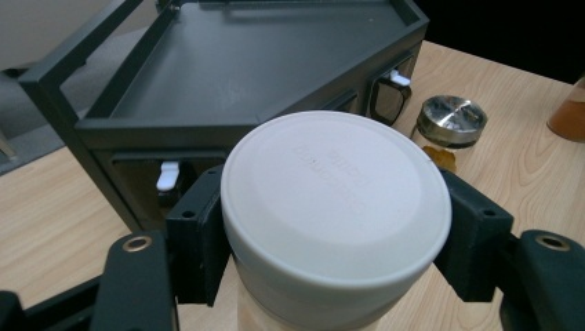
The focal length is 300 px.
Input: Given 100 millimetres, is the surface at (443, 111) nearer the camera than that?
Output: No.
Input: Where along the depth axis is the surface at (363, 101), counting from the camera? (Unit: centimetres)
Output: The surface at (363, 101) sits about 31.8 centimetres away.
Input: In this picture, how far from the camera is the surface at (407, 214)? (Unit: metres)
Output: Depth: 0.068 metres.
